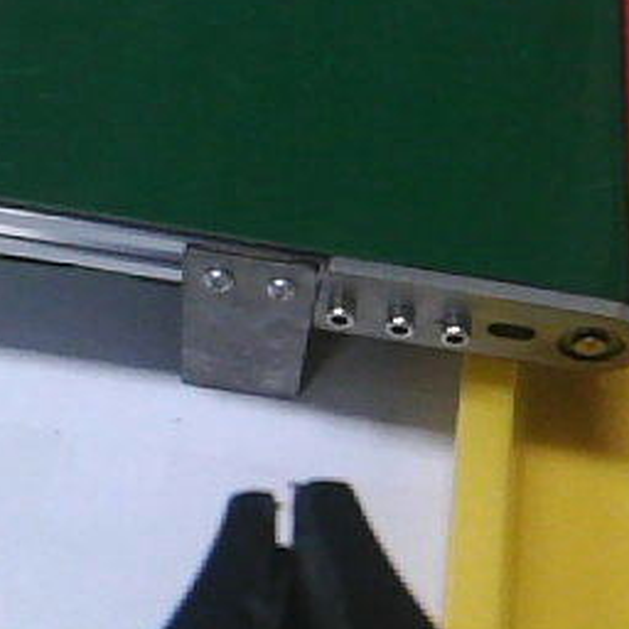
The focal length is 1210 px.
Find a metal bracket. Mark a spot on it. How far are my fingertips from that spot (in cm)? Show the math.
Where the fingertips would meet: at (317, 583), depth ≈ 11.7 cm
Metal bracket: at (249, 303), depth ≈ 30.2 cm
Ahead = object depth − fingertip depth = 30.2 − 11.7 = 18.5 cm
Right of the fingertips ≈ -1.2 cm
Down from the fingertips ≈ -1.9 cm
Total distance = √(ahead² + right² + down²) = √(18.5² + (-1.2)² + (-1.9)²) = 18.6 cm
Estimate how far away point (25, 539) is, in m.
0.316
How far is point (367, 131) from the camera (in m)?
0.310
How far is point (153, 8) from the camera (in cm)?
32.5
